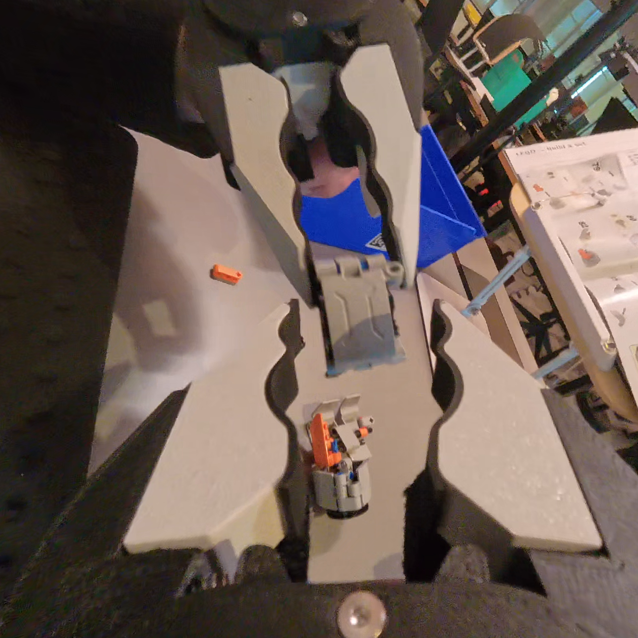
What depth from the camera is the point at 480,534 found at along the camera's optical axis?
6.1cm

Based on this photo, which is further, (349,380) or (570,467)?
(349,380)

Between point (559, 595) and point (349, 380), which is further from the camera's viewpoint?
point (349, 380)

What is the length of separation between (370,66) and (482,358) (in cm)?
13.9

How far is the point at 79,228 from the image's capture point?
272 millimetres

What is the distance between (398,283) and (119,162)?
25.6 centimetres

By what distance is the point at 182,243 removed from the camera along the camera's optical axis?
343 millimetres

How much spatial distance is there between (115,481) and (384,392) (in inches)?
13.46

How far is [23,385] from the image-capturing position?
0.209 meters

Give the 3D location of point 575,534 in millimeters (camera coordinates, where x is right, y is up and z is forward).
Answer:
(41, -34, 56)

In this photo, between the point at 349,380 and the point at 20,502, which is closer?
the point at 20,502

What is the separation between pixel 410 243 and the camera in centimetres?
16.6

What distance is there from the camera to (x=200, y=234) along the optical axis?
1.178 feet

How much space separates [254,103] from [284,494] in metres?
0.156

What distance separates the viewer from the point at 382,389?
1.302 ft

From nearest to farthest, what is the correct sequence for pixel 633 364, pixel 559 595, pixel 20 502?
pixel 559 595 < pixel 20 502 < pixel 633 364

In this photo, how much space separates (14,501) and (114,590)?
6.53 inches

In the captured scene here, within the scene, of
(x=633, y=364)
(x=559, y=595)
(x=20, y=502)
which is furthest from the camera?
(x=633, y=364)

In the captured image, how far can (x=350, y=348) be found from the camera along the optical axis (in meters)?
0.152

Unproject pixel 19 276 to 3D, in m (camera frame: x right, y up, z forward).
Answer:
(-0.155, 0.021, 0.237)

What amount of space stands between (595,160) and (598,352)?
0.288m

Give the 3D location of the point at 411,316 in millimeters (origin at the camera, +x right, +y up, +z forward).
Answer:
(124, 1, 501)

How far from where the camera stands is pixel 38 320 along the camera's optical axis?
0.229m
